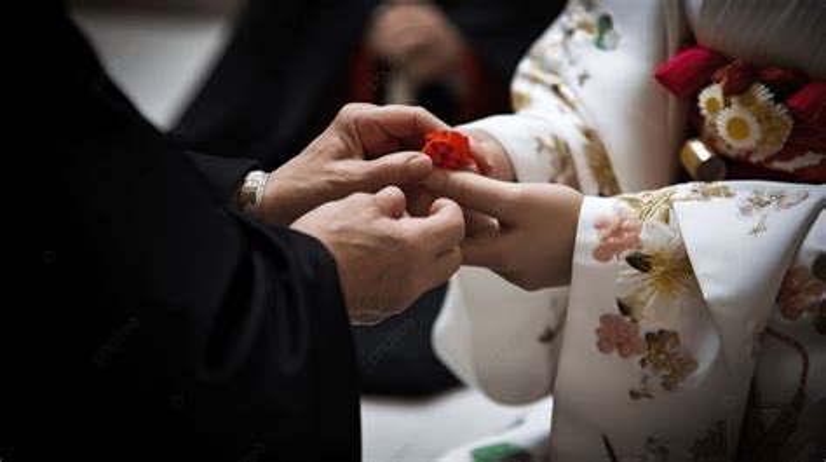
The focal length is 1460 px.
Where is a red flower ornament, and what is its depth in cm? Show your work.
Location: (448, 149)
Edges: (426, 138), (476, 164)
Size in pixels = √((476 - 426)² + (164 - 138)²) = 56 px
Actual size ≈ 4.0 cm
Distance = focal length · actual size / size in pixels = 1460 · 4.0 / 56 = 104.3 cm
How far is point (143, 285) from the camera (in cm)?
85.4
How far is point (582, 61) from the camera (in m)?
1.159
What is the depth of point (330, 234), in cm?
93.7
